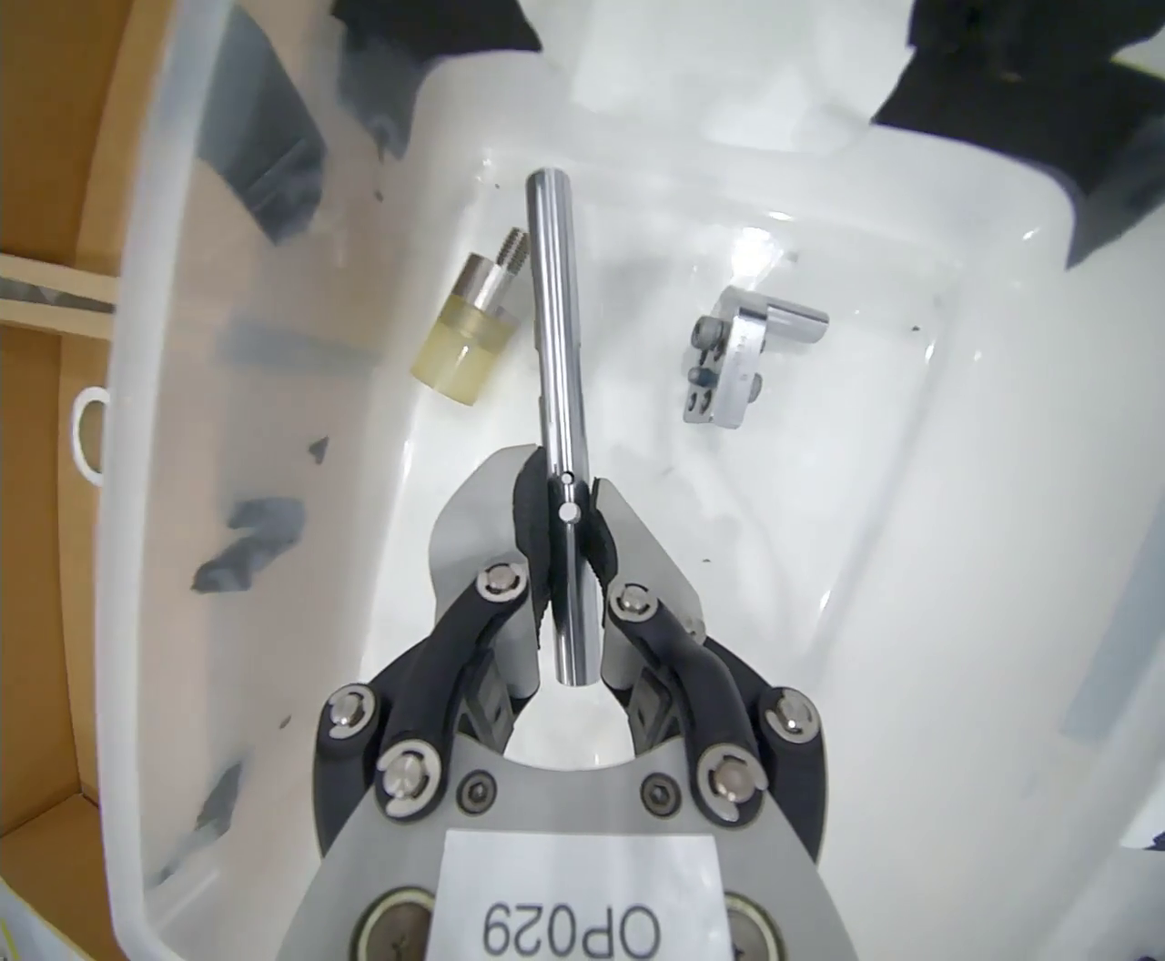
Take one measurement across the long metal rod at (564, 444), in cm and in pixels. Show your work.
Real size ≈ 14.3 cm
Edge pixels: (548, 168), (579, 685)
Size in pixels = √((579 - 548)² + (685 - 168)²) = 518 px
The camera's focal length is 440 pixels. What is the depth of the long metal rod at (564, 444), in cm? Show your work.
Depth = focal length × real size / size in pixels = 440 × 14.3 / 518 = 12.1 cm
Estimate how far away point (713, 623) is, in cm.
16.0
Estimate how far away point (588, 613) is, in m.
0.126
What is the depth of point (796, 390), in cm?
14.5
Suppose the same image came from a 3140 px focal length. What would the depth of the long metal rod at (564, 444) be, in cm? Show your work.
Depth = focal length × real size / size in pixels = 3140 × 14.3 / 518 = 86.7 cm
